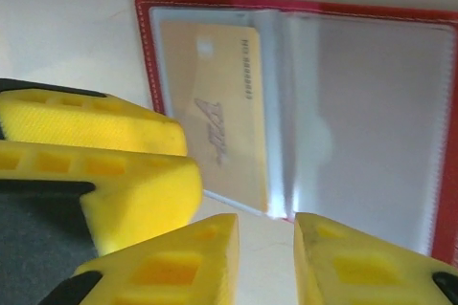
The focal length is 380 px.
[request] Suppose the wrist-camera picture is spun 180 degrees. Of the wallet at column 350, row 114 or the tan credit card at column 211, row 59, which ends up closer to the image's top?
[reply] the wallet
[request] Suppose the wallet at column 350, row 114 gets towed away from the tan credit card at column 211, row 59. Which side of the wallet at column 350, row 114 is at the front, right or left?
[reply] right
[request] Which horizontal direction in the image must a gripper holding the wallet at column 350, row 114 go to deliver it to the tan credit card at column 211, row 59, left or right?
[reply] left
